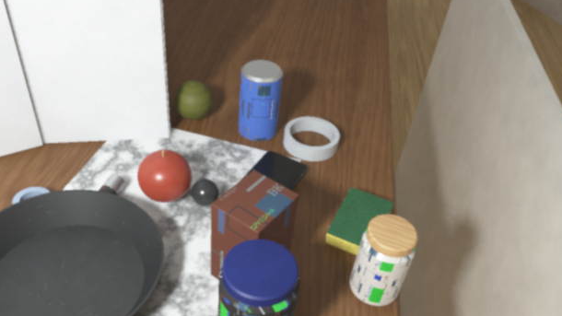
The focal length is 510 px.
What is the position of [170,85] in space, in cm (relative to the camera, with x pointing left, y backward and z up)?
(21.1, -98.0, 13.8)

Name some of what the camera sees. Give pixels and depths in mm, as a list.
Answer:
- can (260, 99): 812 mm
- jar (256, 302): 474 mm
- ball (204, 192): 709 mm

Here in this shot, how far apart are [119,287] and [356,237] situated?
12.26 inches

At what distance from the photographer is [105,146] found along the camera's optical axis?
818 mm

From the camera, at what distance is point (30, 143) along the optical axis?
78.8 cm

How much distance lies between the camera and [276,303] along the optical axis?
0.481 meters

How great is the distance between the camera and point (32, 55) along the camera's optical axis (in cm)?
71.6

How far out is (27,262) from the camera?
0.624 meters

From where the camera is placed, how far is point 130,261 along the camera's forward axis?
0.641 metres

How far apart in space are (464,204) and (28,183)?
83.3 cm

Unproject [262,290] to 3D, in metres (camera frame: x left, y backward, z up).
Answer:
(0.018, -0.477, -0.125)

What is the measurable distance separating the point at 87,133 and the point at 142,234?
0.821ft

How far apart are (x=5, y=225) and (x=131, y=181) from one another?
7.30 inches

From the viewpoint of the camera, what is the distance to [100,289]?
60.4cm

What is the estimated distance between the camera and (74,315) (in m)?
0.574
